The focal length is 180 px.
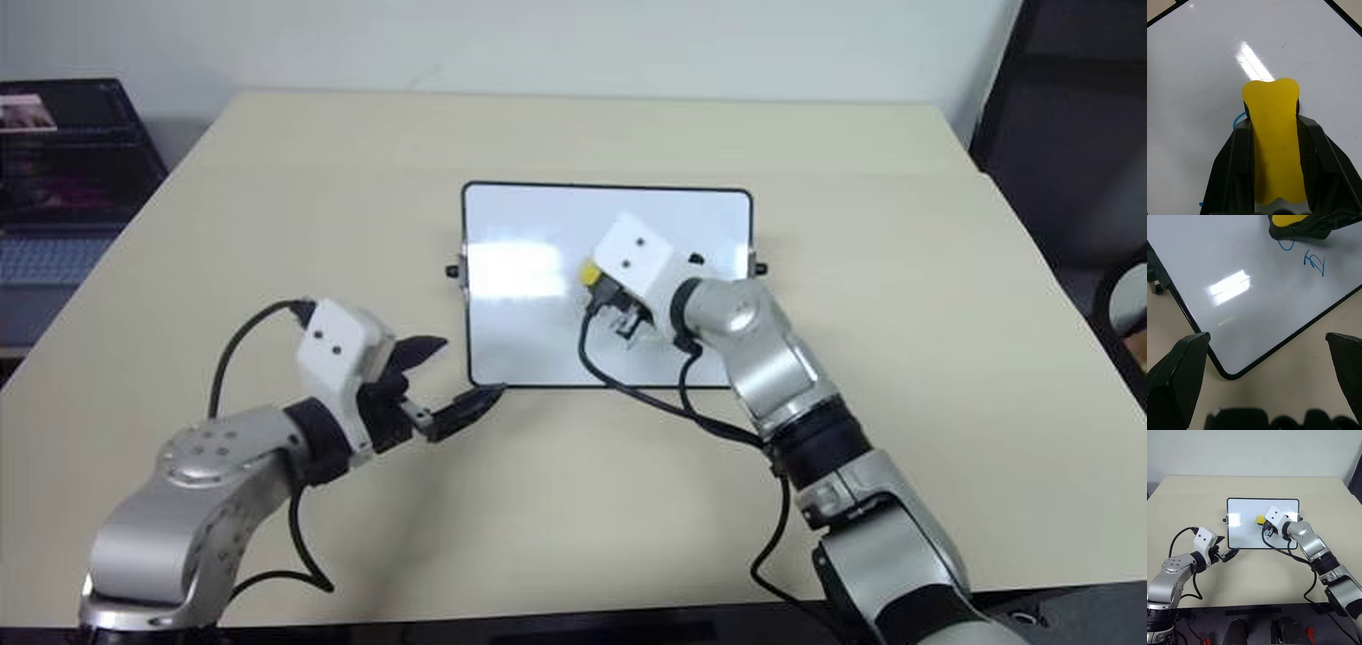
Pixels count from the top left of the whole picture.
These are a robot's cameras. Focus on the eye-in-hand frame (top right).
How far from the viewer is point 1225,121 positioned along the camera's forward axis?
0.433 ft

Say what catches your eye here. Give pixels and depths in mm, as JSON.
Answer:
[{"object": "eraser", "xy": [1273, 148], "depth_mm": 90}]

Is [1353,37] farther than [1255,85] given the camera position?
Yes

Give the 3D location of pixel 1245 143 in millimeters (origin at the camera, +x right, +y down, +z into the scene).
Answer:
(-4, 15, 74)

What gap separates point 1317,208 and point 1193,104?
0.109 metres

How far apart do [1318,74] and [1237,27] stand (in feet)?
0.257

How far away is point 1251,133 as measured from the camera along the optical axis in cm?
8.7

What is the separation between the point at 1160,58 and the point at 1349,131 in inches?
6.33

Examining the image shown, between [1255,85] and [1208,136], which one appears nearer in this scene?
[1255,85]

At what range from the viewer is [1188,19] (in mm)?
158

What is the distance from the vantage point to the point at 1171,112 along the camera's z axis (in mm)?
140

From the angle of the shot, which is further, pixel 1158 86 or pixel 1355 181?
pixel 1158 86

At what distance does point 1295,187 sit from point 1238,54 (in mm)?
107

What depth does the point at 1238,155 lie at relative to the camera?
6.7 centimetres

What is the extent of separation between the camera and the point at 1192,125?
135mm

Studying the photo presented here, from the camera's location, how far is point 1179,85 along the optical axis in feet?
0.473

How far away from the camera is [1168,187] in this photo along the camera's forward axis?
0.416 ft

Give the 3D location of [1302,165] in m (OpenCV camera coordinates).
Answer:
(0.023, 0.028, 0.083)
